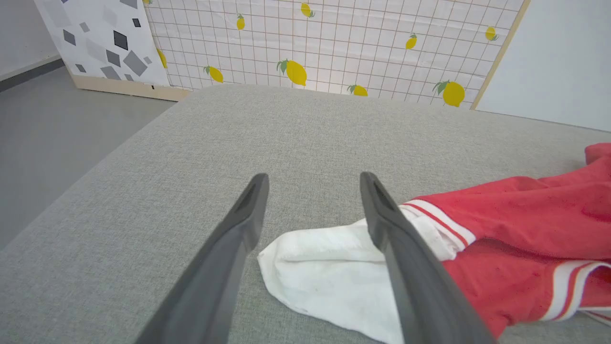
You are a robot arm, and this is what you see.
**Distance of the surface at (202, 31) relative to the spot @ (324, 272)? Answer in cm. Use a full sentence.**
The vector from the spot @ (324, 272) to the surface at (202, 31) has a length of 96.0 centimetres.

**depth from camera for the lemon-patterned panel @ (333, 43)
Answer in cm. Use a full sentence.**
The range from the camera to the lemon-patterned panel @ (333, 43) is 79.7 centimetres.

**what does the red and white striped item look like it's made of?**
it looks like it's made of soft fabric.

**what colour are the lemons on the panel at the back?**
bright yellow

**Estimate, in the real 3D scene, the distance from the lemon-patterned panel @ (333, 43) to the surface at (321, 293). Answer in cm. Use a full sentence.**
The actual distance between the lemon-patterned panel @ (333, 43) and the surface at (321, 293) is close to 81.9 centimetres.

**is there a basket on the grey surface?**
no, there isn't one

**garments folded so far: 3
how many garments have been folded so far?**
3 garments have been folded so far.

